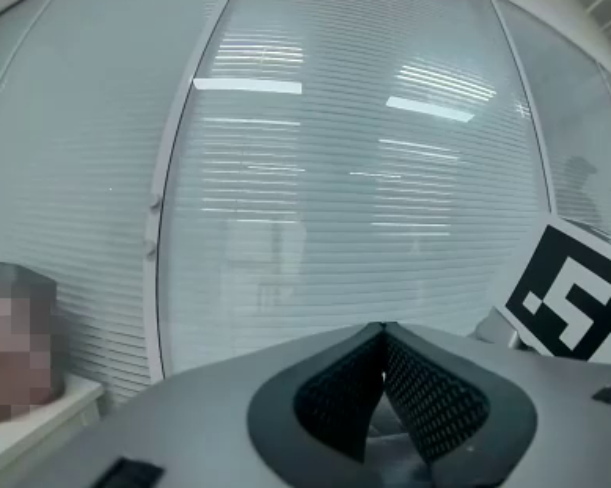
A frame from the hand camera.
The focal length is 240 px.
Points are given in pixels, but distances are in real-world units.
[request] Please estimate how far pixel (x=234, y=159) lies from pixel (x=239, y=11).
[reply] 19.1 in.
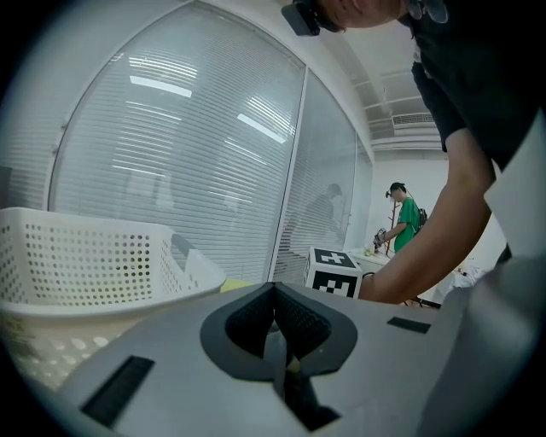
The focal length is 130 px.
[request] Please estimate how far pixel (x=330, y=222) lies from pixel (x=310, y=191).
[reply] 16.7 in.
